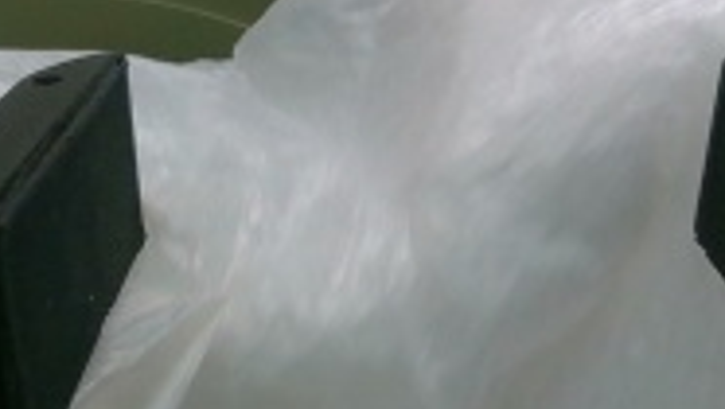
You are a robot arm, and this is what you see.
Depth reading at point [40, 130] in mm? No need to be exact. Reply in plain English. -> Looks like 86 mm.
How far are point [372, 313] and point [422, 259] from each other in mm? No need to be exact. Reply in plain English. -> I get 10 mm.
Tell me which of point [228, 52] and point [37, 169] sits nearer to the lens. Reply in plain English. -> Point [37, 169].
